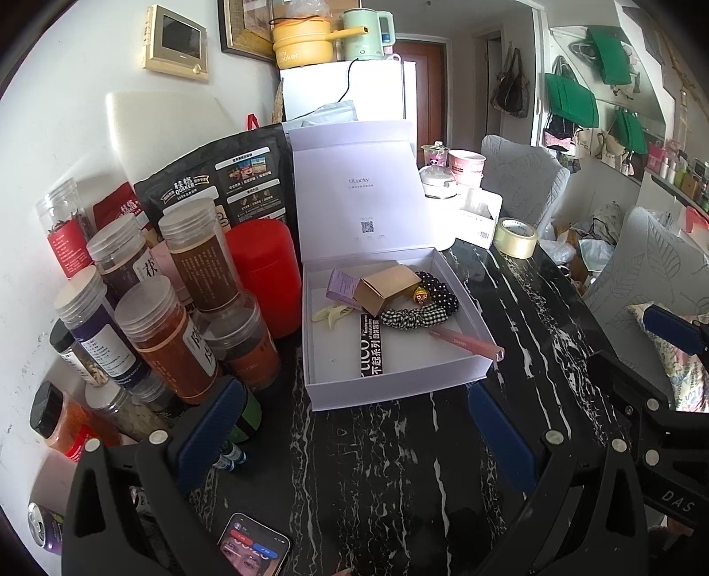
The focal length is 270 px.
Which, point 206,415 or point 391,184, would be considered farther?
point 391,184

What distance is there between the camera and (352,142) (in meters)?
0.45

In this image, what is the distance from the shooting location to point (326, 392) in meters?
0.28

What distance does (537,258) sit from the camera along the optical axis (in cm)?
50.3

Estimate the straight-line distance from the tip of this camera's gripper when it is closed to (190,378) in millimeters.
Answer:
164

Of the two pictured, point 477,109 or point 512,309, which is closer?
point 512,309

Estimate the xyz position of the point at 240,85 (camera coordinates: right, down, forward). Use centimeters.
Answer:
(-34.8, -66.1, 58.7)

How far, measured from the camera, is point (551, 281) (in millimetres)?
445

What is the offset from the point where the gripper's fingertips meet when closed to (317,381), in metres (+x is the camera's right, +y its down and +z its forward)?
(-0.045, 0.067, 0.196)

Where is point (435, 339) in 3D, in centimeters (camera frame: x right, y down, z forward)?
(11.5, 5.5, 36.5)

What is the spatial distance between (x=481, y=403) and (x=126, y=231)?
27.7cm

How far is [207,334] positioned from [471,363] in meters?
0.29

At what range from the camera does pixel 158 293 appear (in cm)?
16.9

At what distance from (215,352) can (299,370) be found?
0.12 m

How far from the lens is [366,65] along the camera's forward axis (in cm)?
71.2

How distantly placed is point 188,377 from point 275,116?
60.8cm

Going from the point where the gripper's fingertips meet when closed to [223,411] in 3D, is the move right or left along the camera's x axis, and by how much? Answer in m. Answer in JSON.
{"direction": "left", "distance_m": 0.049}

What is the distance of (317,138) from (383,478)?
0.52m

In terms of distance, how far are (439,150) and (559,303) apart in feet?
1.95

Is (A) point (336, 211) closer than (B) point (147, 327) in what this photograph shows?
No

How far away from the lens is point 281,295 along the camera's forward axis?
0.34 metres

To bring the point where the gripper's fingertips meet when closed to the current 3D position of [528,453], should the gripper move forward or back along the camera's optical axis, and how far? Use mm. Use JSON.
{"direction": "back", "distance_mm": 72}

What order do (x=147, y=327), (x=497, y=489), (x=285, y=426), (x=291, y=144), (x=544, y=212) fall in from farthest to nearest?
(x=544, y=212), (x=291, y=144), (x=285, y=426), (x=497, y=489), (x=147, y=327)

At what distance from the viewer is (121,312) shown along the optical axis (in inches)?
6.05

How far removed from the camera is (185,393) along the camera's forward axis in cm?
20.7

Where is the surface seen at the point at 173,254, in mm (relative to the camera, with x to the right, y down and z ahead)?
(-165, -42, 207)

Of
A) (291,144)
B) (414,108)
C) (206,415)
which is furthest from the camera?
(414,108)
